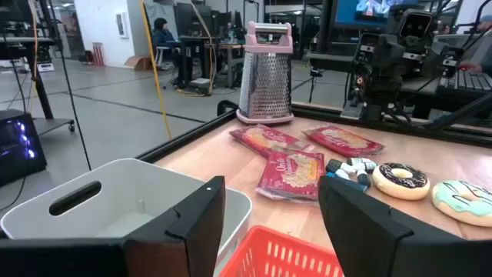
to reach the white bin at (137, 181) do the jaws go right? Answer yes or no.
No.

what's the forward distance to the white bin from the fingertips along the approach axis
The white bin is 182 mm ahead.

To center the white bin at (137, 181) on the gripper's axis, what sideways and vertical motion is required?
Go 152 mm to the left and 101 mm down.

